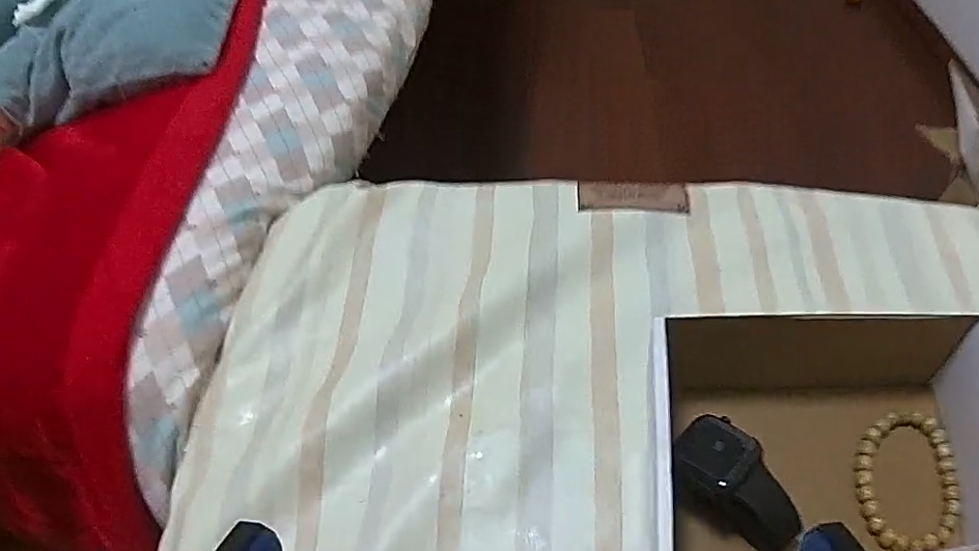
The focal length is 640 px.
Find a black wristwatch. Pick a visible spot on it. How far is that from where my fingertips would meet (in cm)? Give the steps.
Where the fingertips would meet: at (536, 507), depth: about 13.1 cm
Black wristwatch: at (719, 469), depth: about 26.4 cm
Forward = object depth - fingertip depth = 26.4 - 13.1 = 13.3 cm
Right of the fingertips: about 7.9 cm
Down from the fingertips: about 2.1 cm
Straight-line distance = sqrt(forward^2 + right^2 + down^2) = sqrt(13.3^2 + 7.9^2 + 2.1^2) = 15.6 cm
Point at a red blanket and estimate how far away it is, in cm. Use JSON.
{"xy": [33, 445], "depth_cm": 34.5}
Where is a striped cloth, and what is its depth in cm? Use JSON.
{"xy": [430, 389], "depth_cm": 35.1}
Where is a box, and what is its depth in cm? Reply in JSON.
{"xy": [805, 384], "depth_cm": 32.4}
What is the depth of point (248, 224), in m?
0.43
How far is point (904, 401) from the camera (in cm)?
31.7
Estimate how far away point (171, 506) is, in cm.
32.6
